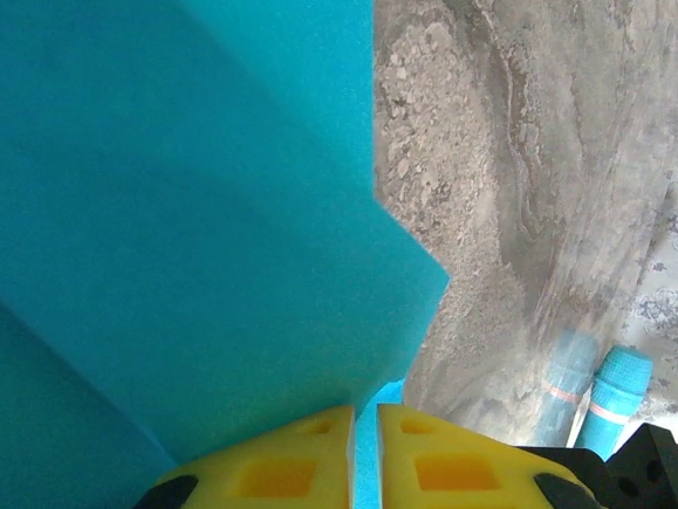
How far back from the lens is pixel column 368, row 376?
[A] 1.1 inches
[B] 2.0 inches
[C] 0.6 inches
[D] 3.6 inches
D
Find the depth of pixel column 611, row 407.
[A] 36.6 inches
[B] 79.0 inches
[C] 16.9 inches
C
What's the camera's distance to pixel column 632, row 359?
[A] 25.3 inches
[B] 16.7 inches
B
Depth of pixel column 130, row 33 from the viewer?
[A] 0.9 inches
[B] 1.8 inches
B
